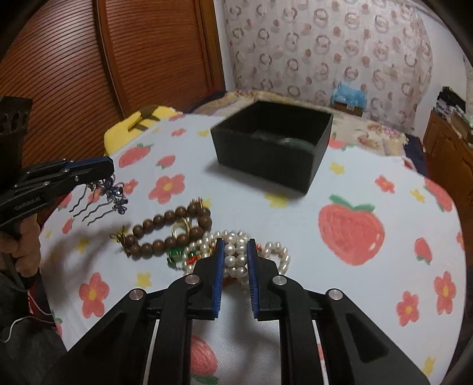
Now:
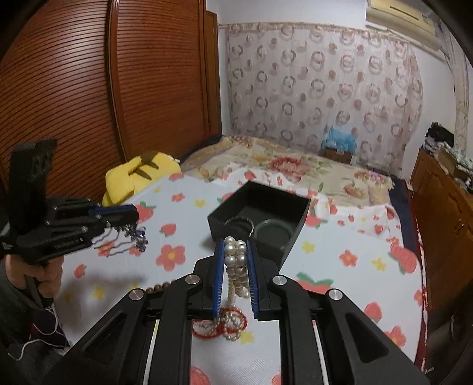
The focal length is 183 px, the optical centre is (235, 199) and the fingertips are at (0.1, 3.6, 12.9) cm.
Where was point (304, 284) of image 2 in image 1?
[340, 207]
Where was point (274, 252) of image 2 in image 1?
[302, 157]
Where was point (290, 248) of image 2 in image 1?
[316, 166]
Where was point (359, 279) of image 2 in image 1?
[400, 208]
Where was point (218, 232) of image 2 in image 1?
[226, 146]
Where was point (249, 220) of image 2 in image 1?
[262, 138]
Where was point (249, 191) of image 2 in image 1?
[260, 113]
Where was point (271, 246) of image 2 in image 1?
[297, 147]
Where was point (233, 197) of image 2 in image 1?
[242, 112]
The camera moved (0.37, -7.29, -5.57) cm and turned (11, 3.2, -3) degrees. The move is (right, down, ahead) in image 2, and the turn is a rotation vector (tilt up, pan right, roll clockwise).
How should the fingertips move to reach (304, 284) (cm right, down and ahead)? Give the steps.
Same point in image 1: (340, 207)
Lens distortion: too large to triangulate
Depth ≈ 23.2 cm
Right of the camera ≈ 10.1 cm
Down from the camera ≈ 12.3 cm
From the fingertips = (right, down, depth) - fingertips = (10.1, 12.3, 23.2) - (0.1, 3.6, 12.9) = (10.0, 8.7, 10.3) cm
Between the fingers? no
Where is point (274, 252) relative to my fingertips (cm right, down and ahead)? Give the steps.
Same point in image 1: (302, 157)
Lens distortion: small
Corrected for the turn = (302, 157) rotated by (-11, -3.2, 3) degrees = (290, 196)
Parallax in y = 196 - 252 = -56 px
Pixels from centre = 196 - 199 = -3 px
Depth = (focal length · move down - pixels from centre · move ahead) / parallax = (183 · (-7.29) - (-3) · (-5.57)) / (-56) = (-1334.07 - 16.71) / (-56) = -1350.78 / (-56) = 24.1 cm
Right of the camera ≈ 5.3 cm
Down from the camera ≈ 7.3 cm
From the fingertips = (right, down, depth) - fingertips = (5.3, 7.3, 24.1) - (0.1, 3.6, 12.9) = (5.2, 3.7, 11.2) cm
Between the fingers? no
